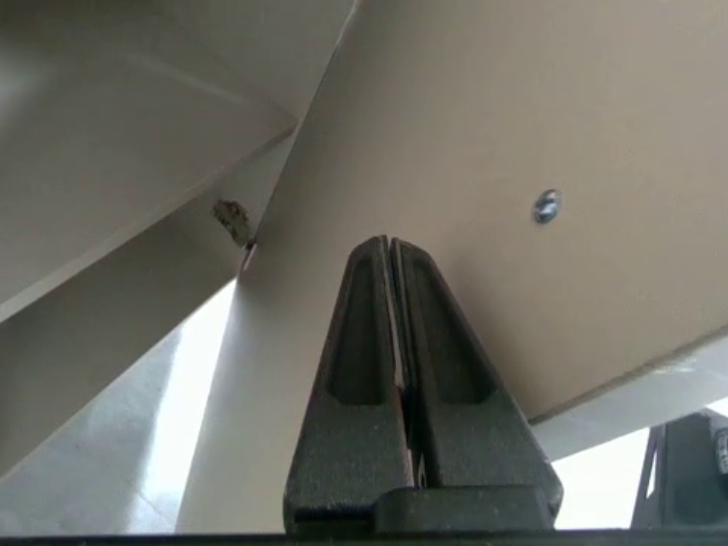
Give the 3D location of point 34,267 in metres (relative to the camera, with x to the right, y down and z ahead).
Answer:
(-0.208, -0.003, 0.304)

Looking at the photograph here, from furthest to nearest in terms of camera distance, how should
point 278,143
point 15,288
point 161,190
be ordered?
point 278,143, point 161,190, point 15,288

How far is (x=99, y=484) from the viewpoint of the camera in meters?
0.582

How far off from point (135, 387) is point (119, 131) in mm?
390

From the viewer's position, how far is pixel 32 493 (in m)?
0.546

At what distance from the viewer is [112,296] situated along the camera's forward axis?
59.6 centimetres

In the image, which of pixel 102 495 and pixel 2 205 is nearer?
pixel 2 205

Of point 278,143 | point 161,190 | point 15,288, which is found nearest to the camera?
point 15,288

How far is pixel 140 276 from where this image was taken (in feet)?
2.054

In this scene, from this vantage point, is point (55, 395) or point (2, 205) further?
point (55, 395)

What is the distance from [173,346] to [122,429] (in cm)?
13.2

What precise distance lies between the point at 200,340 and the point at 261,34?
0.442 meters

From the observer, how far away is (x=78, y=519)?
55.7cm

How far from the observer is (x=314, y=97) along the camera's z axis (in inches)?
18.48

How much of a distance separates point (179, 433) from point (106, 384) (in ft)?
0.486

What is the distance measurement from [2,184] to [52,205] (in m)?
0.033

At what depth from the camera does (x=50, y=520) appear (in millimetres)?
544

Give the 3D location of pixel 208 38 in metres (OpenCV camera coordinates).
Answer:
(-0.152, -0.230, 0.480)

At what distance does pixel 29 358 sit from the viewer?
1.698 feet

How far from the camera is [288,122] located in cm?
48.9

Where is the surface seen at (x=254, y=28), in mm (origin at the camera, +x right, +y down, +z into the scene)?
(-101, -226, 453)

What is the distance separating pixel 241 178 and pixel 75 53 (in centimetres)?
19.9

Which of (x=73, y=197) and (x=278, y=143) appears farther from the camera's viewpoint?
(x=278, y=143)
